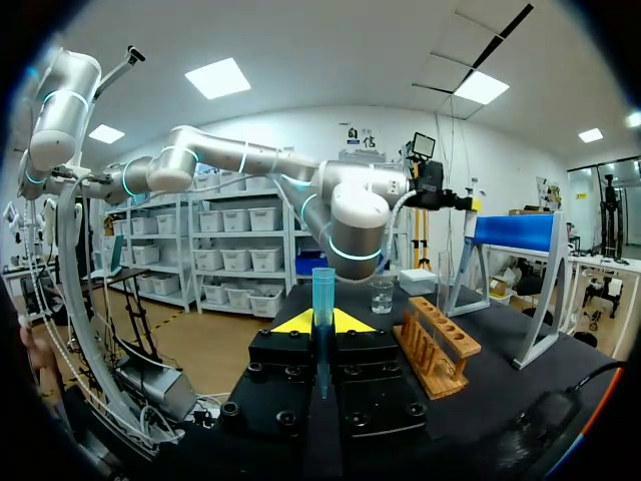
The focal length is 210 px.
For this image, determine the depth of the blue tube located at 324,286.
0.10 m
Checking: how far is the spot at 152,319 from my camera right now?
1.70 m
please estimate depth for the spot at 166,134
2.58 m
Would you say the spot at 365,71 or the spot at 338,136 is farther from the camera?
the spot at 338,136
